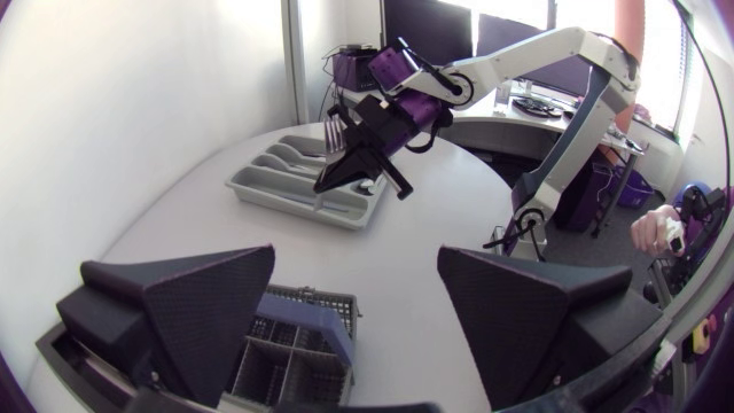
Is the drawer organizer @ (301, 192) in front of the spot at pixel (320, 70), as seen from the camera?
Yes

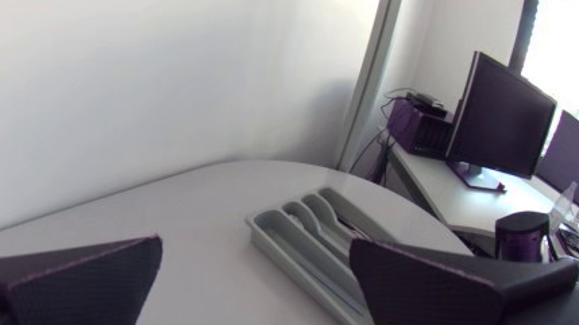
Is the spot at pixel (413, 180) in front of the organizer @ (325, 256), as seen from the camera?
No

